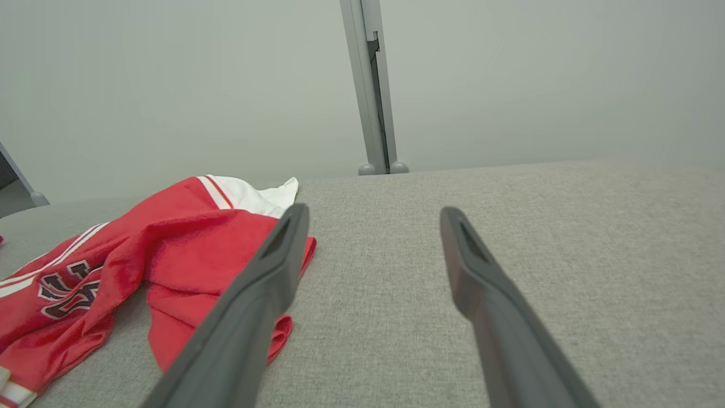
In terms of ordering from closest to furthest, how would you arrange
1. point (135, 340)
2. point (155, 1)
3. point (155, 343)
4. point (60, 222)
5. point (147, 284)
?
point (155, 343) < point (135, 340) < point (147, 284) < point (60, 222) < point (155, 1)

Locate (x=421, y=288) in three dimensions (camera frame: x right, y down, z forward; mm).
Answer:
(42, 60, 233)

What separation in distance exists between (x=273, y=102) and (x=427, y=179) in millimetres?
422

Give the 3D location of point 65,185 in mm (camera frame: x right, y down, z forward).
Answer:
(-806, -49, 909)

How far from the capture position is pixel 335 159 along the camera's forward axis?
722 mm

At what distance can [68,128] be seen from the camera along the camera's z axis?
2.627 feet

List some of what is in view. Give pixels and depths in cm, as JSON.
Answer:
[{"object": "garment", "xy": [114, 262], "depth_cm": 24.5}]

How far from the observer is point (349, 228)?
0.312 m

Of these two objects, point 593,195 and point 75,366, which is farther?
point 593,195

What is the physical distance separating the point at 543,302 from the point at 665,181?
0.224m

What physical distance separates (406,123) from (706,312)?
0.533m

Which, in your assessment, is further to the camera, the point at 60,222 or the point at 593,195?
the point at 60,222

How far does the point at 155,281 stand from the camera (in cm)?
25.2

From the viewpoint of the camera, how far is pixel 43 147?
2.777 ft

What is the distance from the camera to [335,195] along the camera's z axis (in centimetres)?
38.5

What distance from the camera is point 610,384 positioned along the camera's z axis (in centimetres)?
16.1

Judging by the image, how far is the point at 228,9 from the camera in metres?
0.593

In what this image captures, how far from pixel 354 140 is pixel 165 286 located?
498 millimetres
